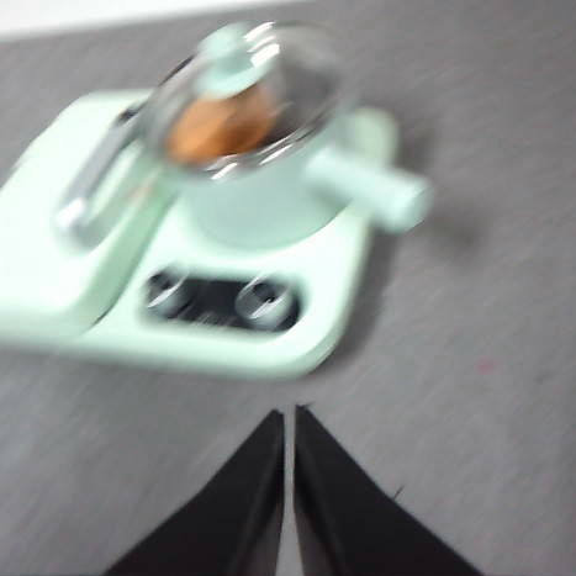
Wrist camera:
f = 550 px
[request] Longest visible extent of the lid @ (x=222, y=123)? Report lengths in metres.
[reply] About 0.151 metres.
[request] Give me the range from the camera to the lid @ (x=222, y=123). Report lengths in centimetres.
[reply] 41.3 centimetres from the camera.
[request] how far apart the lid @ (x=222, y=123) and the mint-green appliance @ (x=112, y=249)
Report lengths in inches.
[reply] Somewhere around 5.1 inches.
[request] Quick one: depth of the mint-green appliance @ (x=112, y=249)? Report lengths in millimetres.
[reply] Maybe 436 millimetres.
